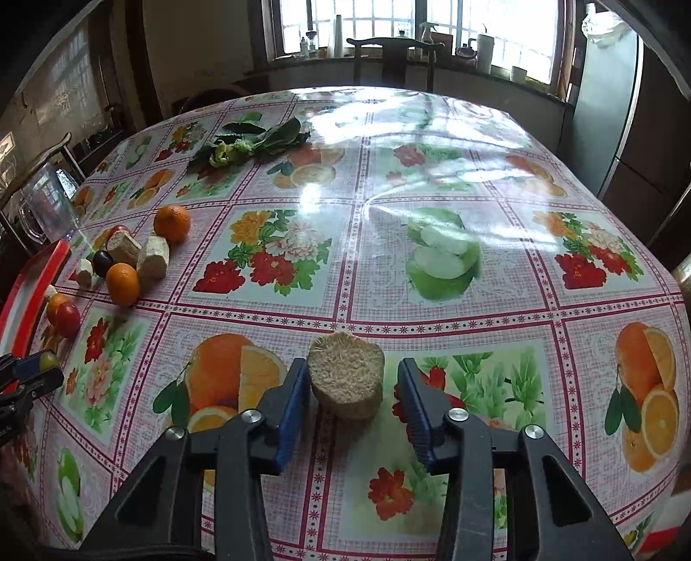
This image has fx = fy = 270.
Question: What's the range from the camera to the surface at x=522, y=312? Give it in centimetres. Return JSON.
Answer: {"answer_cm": 12.2}

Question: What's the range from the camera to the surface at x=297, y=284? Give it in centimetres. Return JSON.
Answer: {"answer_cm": 16.2}

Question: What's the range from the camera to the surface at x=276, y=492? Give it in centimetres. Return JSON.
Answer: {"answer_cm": 9.3}

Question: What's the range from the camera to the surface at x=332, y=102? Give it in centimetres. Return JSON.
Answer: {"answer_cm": 32.4}

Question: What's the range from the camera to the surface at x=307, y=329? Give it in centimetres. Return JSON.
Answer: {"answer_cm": 14.3}

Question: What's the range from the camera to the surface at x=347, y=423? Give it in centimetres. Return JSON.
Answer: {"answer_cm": 11.2}

